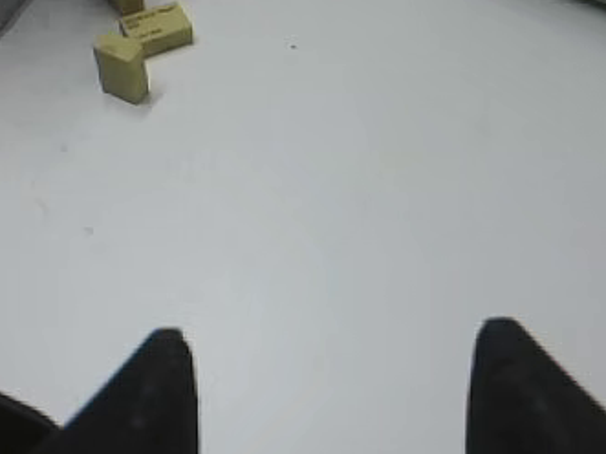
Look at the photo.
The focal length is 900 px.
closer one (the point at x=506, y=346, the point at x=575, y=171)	The point at x=506, y=346.
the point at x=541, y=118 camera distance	0.431 m.
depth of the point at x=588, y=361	0.360 m.
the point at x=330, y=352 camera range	0.361 m.
